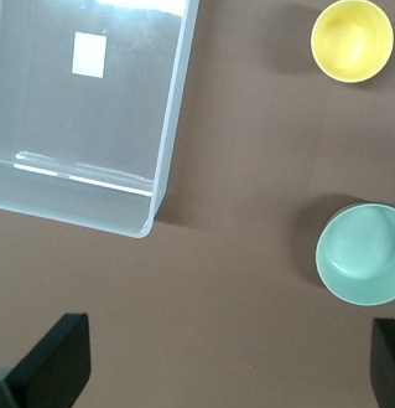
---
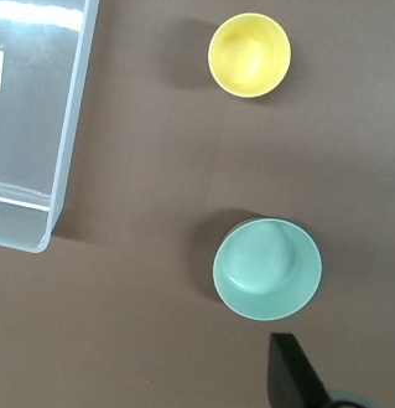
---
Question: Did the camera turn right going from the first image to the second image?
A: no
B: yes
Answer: B

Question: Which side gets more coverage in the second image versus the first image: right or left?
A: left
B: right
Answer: B

